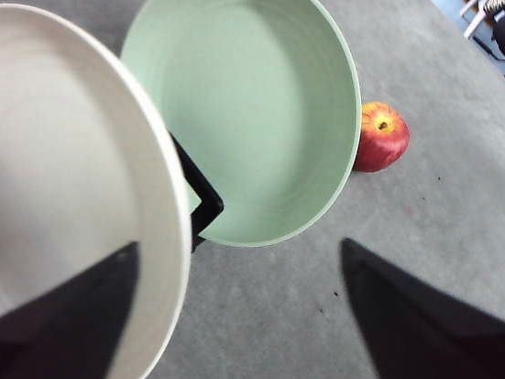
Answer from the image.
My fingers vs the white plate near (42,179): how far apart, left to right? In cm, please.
From here, 10.9 centimetres left.
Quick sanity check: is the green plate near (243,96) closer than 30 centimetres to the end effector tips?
yes
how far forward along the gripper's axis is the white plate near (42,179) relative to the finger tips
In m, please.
0.107 metres or so.
